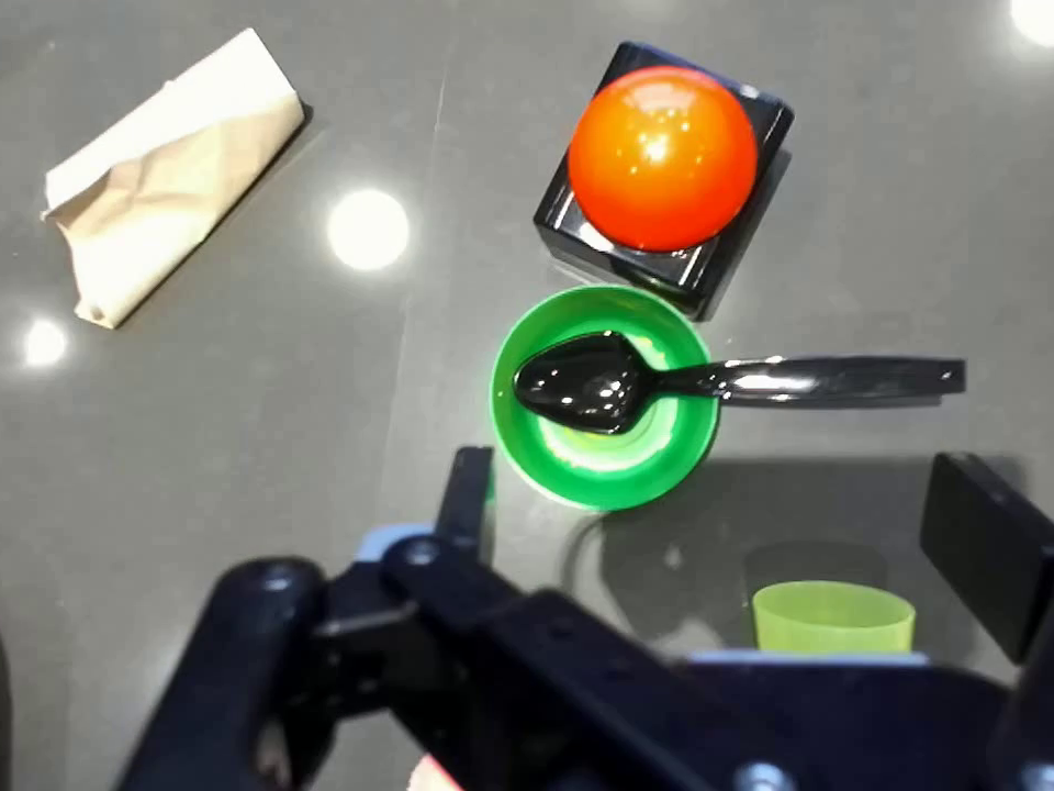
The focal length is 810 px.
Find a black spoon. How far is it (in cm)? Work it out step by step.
Pixel: (828, 379)
Edges: (512, 377), (911, 406)
Span in the image = sqrt((911 - 512)**2 + (406 - 377)**2) = 400 px
Physical span ~ 22.5 cm
Depth = focal length * physical span / span in the image = 810 * 22.5 / 400 = 45.6 cm
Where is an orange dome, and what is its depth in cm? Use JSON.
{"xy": [663, 160], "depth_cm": 36.1}
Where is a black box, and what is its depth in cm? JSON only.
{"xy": [674, 269], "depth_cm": 40.3}
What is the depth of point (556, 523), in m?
0.470
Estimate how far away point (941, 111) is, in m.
0.461
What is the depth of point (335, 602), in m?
0.111
